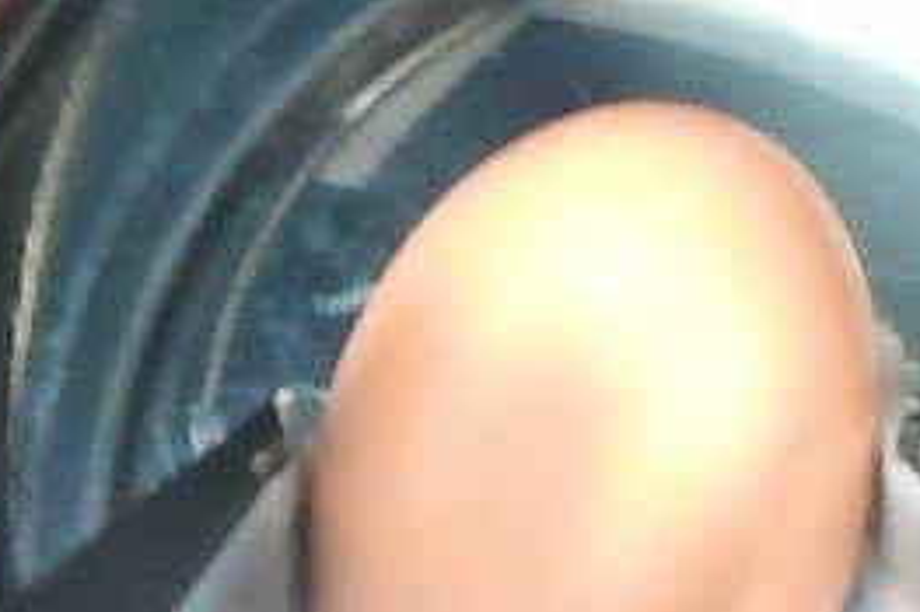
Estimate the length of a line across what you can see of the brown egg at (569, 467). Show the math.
Actual size ≈ 4.1 cm
Opposite edges: (334, 389), (855, 563)
Apparent size = √((855 - 334)² + (563 - 389)²) = 549 px
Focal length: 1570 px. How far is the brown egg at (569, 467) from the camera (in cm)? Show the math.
Distance from the camera = focal length × actual size / apparent size = 1570 × 4.1 / 549 = 11.7 cm
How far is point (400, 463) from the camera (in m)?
0.113
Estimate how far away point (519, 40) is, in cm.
18.6
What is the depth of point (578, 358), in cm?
11.1
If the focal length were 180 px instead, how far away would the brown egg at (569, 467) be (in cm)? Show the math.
Distance from the camera = focal length × actual size / apparent size = 180 × 4.1 / 549 = 1.3 cm
